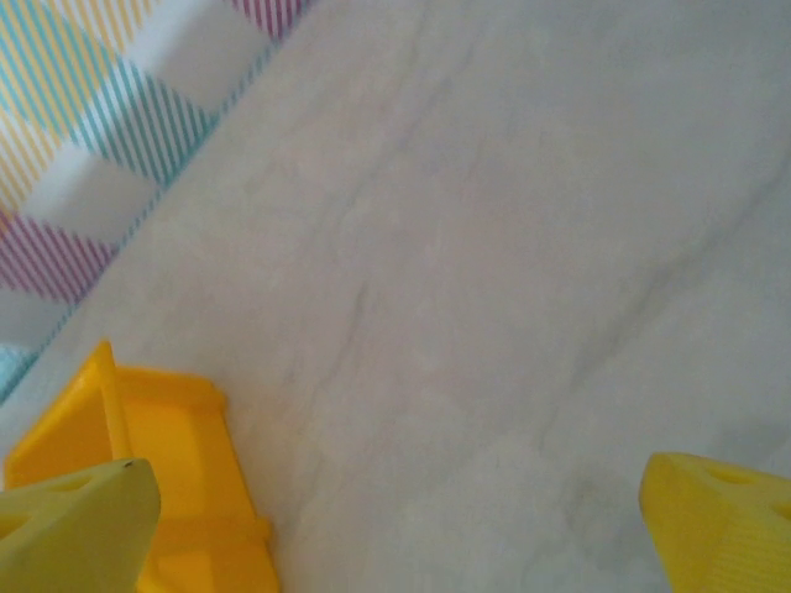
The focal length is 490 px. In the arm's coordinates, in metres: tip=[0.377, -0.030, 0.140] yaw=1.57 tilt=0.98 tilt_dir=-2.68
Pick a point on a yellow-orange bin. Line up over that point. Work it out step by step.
Yellow-orange bin: at (116, 413)
Where the gripper would land: (573, 484)
Gap right in the picture ~ -0.204 m
Gap up in the picture ~ 0.036 m
Picture right, in the arm's axes = (cos(yaw), sin(yaw)) = (cos(1.57), sin(1.57)) = (0.001, 1.000)
Picture up, in the arm's axes = (-sin(yaw), cos(yaw)) = (-1.000, 0.001)
Move = gap right * picture right + gap up * picture up = -0.204 * (0.001, 1.000) + 0.036 * (-1.000, 0.001) = (-0.036, -0.204) m
Target = tip + move = (0.377, -0.030) + (-0.036, -0.204) = (0.341, -0.234) m
Length of the move = sqrt((-0.036)**2 + (-0.204)**2) = 0.207 m
Lined up to begin with (within 0.02 m)? 0.207 >= 0.02, so no
